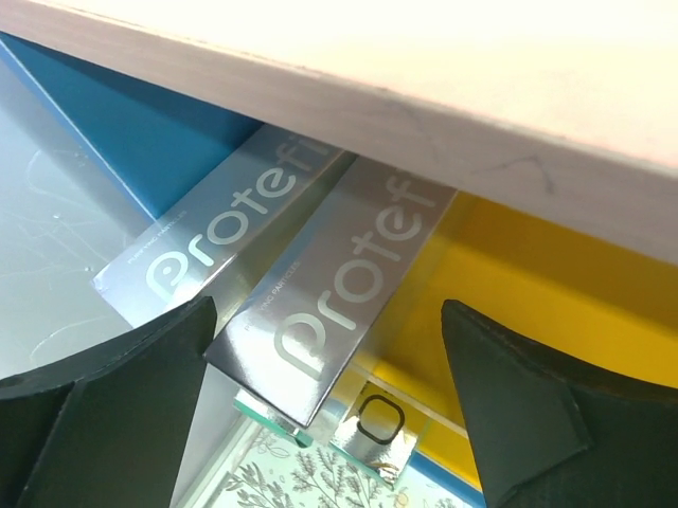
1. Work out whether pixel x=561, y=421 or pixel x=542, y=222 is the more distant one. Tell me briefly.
Pixel x=542, y=222, it's more distant.
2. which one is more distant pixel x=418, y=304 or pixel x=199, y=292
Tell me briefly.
It would be pixel x=418, y=304.
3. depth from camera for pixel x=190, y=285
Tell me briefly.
The camera is 14.8 cm from pixel x=190, y=285.
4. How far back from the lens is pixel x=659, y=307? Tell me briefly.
Estimated at 15.1 cm.
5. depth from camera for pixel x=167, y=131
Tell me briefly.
That's 15.6 cm.
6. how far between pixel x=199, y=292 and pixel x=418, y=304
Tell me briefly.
My estimate is 8.5 cm.
